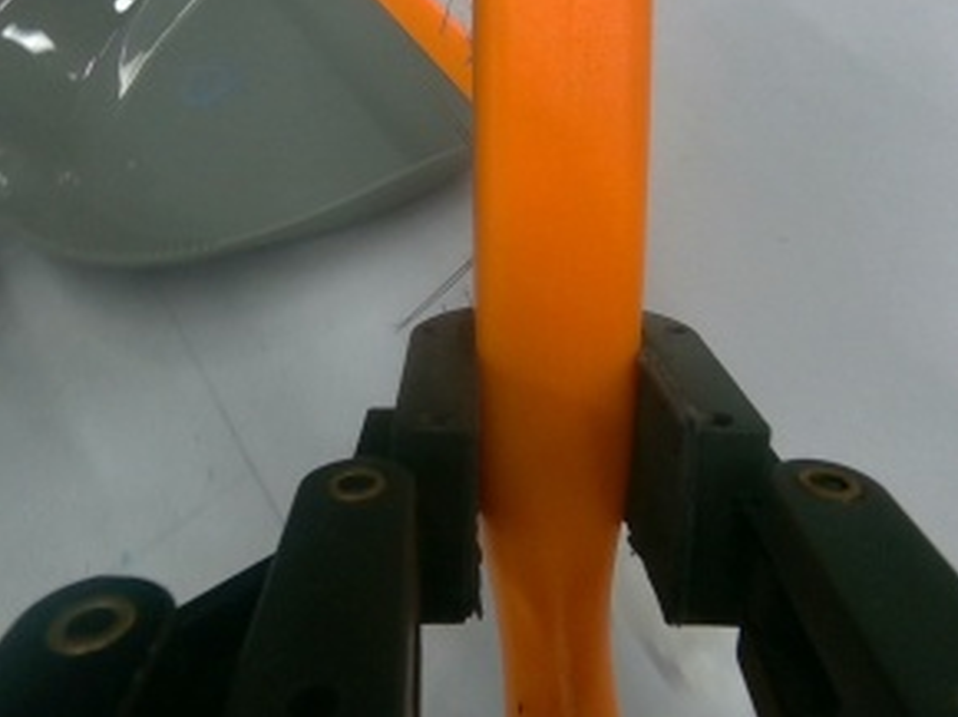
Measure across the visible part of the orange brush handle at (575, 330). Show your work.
Real span: about 2.0 cm
Edge pixels: (480, 330), (639, 330)
Apparent span = 639 - 480 = 159 px
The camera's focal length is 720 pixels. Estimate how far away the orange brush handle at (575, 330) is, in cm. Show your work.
Depth = focal length * real span / apparent span = 720 * 2.0 / 159 = 9.1 cm
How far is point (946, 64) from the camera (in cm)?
19.2
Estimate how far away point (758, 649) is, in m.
0.07
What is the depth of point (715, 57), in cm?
20.8
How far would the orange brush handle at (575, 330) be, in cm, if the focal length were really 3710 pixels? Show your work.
Depth = focal length * real span / apparent span = 3710 * 2.0 / 159 = 46.7 cm
